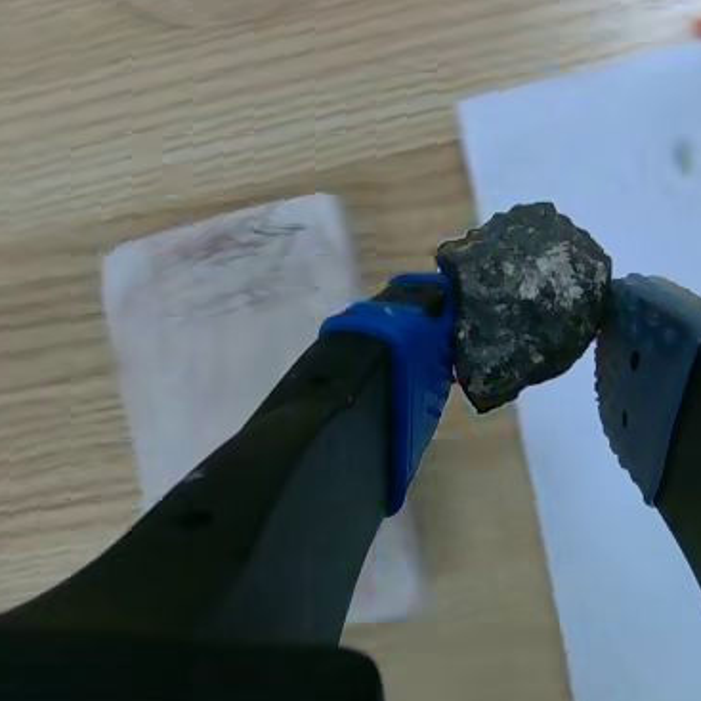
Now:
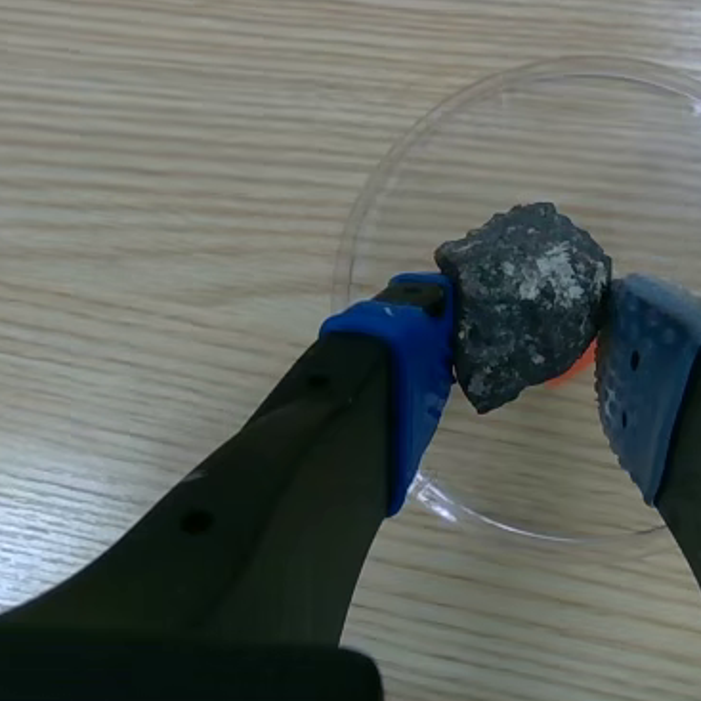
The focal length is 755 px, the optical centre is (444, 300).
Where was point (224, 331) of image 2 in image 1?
out of view
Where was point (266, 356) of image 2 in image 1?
out of view
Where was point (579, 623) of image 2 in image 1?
[300, 44]
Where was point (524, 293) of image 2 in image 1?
moved
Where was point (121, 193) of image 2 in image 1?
out of view
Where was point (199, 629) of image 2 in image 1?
on the gripper
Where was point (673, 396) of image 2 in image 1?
on the gripper
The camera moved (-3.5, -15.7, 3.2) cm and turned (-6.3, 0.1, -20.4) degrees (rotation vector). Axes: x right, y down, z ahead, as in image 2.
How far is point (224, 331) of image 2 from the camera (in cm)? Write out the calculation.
Same point in image 1: out of view, so can't triangulate
Depth ≈ 15.2 cm
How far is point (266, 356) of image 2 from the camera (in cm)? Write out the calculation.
Same point in image 1: out of view, so can't triangulate
Depth ≈ 15.2 cm
